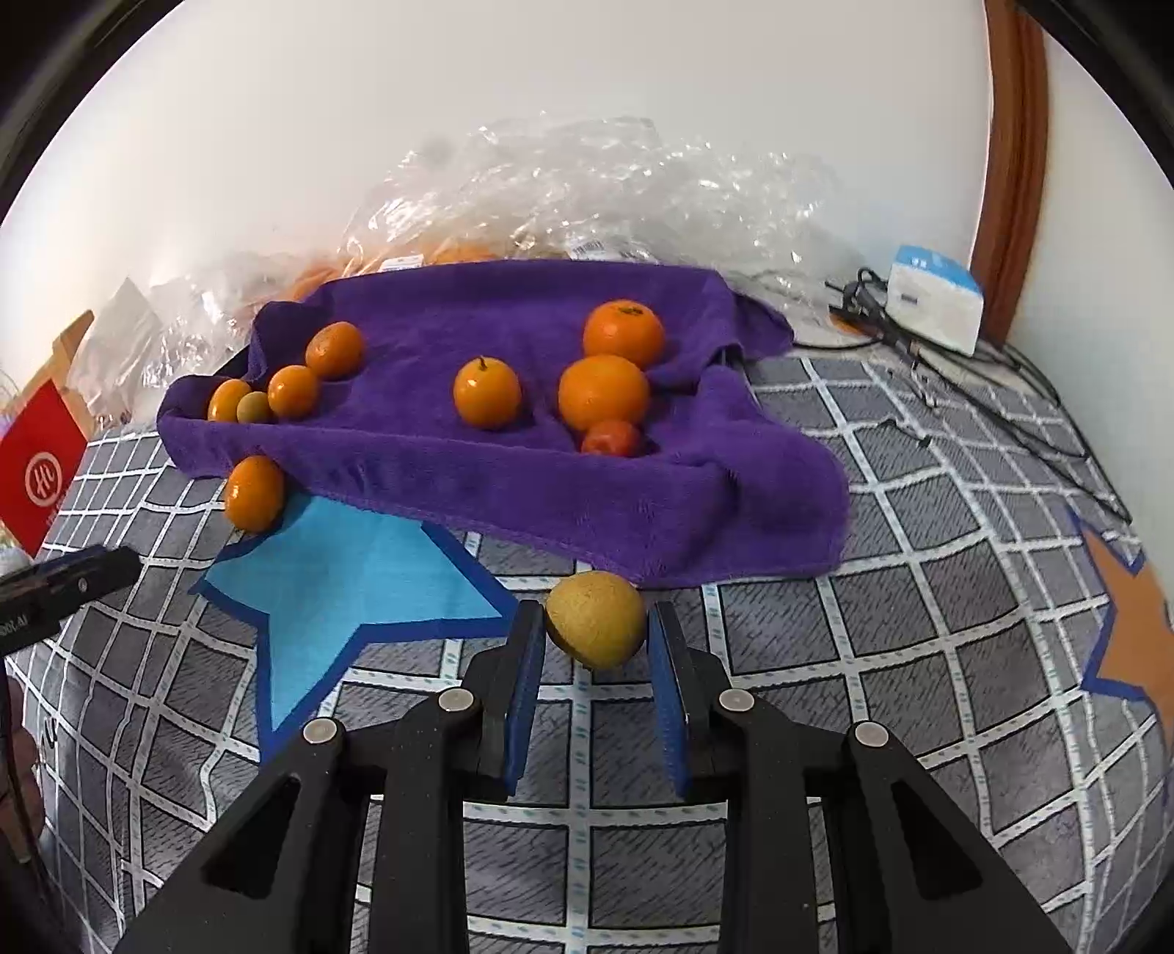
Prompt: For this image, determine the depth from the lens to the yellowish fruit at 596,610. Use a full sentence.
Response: From the lens, the yellowish fruit at 596,610 is about 4.3 inches away.

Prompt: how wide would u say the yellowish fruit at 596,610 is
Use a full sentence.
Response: For the yellowish fruit at 596,610, the width is 0.9 inches.

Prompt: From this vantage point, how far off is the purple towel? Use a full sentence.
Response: From where the picture was taken, the purple towel is about 5.4 inches away.

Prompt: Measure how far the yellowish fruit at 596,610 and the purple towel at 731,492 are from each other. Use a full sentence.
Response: Measured in 3D, the distance from the yellowish fruit at 596,610 to the purple towel at 731,492 is 2.3 inches.

